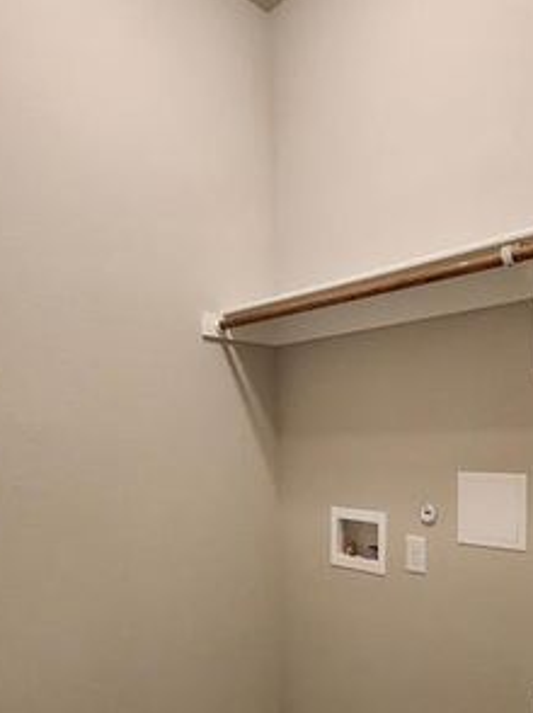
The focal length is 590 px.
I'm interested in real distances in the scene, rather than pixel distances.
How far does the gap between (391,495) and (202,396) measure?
70 cm

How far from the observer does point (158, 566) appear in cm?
179

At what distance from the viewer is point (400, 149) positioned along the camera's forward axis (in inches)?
76.6

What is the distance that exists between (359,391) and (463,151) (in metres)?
0.75

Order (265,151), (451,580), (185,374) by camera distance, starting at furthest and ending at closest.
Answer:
(265,151) > (185,374) > (451,580)

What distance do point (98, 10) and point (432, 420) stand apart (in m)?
1.53

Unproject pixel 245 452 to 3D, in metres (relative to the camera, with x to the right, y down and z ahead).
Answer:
(-0.07, 0.36, 2.09)

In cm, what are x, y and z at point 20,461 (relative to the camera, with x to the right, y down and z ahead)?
(-63, 29, 157)

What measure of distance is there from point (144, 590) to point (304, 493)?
25.9 inches

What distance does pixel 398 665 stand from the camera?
170 cm

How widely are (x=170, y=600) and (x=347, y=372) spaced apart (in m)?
0.94

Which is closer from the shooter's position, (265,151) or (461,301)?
(461,301)

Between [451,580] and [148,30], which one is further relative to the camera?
[148,30]

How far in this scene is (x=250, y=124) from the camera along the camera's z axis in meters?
2.34

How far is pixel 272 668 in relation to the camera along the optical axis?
2034 mm

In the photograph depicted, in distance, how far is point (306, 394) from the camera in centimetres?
213

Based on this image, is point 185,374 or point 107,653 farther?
point 185,374

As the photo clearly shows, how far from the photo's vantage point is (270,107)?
2.43m

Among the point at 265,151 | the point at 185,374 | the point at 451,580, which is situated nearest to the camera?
the point at 451,580

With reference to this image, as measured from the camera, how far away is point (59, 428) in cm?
166

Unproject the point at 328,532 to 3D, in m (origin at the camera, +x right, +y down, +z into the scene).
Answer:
(0.22, 0.63, 1.98)

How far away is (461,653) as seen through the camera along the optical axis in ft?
5.11

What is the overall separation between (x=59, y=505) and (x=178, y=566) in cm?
44
